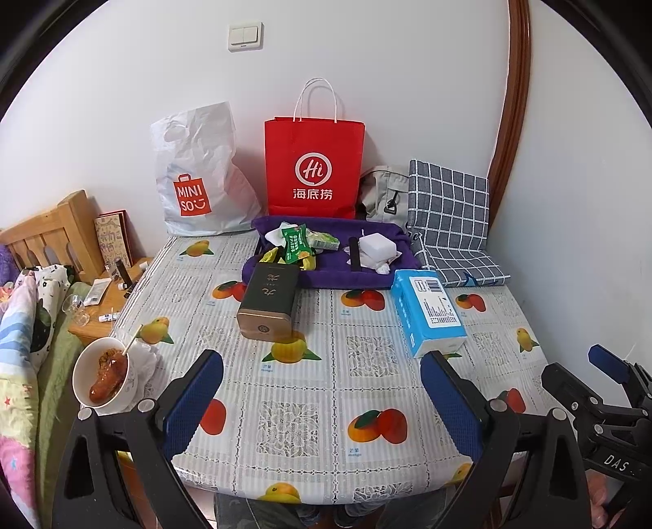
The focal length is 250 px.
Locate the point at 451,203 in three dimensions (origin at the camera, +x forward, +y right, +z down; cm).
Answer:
(55.4, 33.0, -20.3)

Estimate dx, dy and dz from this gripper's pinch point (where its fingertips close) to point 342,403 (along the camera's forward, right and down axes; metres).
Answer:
(0.185, 0.028, 0.131)

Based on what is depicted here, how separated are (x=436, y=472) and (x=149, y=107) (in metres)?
1.022

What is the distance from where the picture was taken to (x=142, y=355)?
309 mm

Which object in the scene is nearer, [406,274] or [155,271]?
[406,274]

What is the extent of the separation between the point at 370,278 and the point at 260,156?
1.498 ft

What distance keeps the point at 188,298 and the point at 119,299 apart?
0.432 m

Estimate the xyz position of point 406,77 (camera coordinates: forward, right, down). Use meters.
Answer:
(0.475, 0.227, -0.553)

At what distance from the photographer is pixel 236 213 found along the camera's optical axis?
553mm

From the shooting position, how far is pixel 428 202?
54.0 cm

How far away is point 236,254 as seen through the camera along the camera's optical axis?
540 mm

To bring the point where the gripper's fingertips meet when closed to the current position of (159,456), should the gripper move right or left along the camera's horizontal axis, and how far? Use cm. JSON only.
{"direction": "left", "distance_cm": 4.3}

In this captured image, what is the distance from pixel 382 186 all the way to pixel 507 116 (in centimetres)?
52.6

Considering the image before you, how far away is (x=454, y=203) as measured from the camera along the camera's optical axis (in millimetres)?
557

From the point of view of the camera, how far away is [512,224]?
622mm

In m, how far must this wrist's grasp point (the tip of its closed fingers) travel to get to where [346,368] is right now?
0.246

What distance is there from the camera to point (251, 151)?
60.3 centimetres

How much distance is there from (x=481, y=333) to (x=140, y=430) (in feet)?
1.697

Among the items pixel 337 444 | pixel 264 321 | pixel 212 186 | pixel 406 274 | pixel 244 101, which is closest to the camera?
pixel 337 444

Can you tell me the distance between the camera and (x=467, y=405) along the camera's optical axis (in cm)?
6.8

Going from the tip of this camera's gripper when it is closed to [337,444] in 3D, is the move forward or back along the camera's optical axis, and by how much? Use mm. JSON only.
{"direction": "forward", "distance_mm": 141}

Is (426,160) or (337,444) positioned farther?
(426,160)

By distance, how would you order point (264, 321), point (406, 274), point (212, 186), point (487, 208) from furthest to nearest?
point (487, 208) → point (212, 186) → point (406, 274) → point (264, 321)

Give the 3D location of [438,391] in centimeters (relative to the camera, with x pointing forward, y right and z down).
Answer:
(9.0, 4.9, 4.6)

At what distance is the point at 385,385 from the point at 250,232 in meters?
0.473

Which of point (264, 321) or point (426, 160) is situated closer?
point (264, 321)

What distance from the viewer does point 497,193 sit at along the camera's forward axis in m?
0.658
